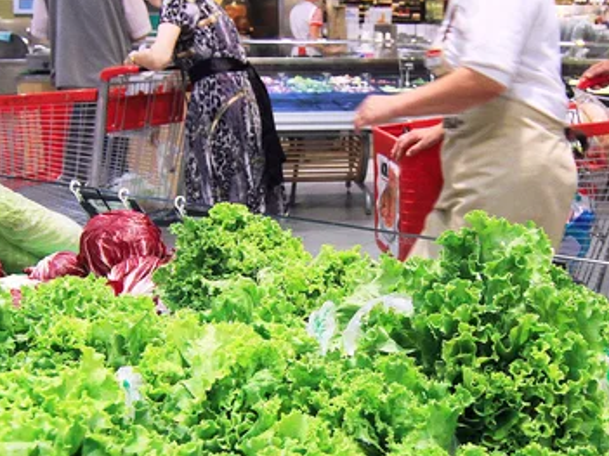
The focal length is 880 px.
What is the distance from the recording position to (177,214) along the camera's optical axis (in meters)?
2.43

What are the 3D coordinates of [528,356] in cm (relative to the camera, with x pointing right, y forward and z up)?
(32, 123, -18)

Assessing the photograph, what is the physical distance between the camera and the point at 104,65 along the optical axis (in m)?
6.23

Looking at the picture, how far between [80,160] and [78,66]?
1.81 m

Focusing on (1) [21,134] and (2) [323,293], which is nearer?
(2) [323,293]

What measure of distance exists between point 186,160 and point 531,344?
445cm

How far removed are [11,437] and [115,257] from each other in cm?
123

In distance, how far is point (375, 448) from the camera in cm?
117

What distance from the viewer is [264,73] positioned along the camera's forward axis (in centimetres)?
745

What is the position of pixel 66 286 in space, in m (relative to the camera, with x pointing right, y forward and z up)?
(-0.46, 1.74, -0.12)

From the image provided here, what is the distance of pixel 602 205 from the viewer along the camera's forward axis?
321cm

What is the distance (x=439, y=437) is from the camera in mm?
1186

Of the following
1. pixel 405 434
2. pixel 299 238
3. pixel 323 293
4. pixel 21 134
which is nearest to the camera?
pixel 405 434

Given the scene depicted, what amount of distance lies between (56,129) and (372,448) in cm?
346

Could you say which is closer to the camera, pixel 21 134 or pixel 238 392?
pixel 238 392

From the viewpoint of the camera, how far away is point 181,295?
1.86m

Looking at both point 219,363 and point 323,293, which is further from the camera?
point 323,293

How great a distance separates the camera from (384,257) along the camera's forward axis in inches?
64.1

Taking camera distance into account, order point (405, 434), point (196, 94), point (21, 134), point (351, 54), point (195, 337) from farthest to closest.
point (351, 54) > point (196, 94) > point (21, 134) > point (195, 337) > point (405, 434)

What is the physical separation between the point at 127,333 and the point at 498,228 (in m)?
0.65

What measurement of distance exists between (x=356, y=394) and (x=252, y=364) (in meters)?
0.17

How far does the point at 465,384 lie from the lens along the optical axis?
1238 millimetres

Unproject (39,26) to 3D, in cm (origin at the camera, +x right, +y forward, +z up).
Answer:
(-191, 656, 144)
